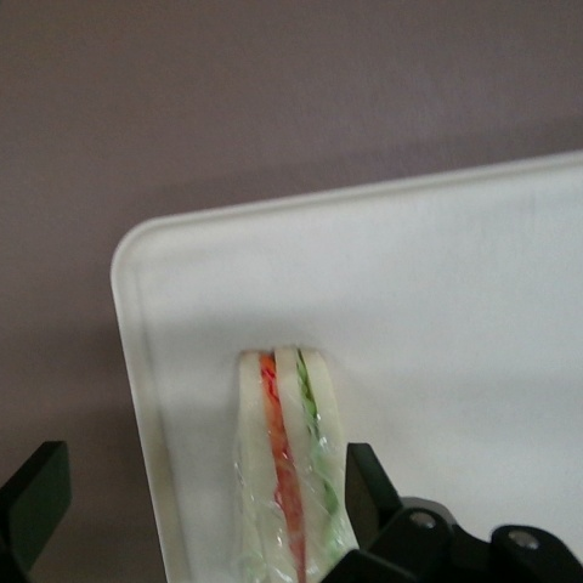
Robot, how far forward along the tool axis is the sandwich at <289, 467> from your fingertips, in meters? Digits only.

0.031

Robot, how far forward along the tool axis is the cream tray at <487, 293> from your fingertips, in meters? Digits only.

0.098

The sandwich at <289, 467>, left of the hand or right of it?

right

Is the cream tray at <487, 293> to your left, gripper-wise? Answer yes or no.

no

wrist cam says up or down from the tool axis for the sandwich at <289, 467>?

down

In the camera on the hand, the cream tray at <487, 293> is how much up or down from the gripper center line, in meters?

0.039 up

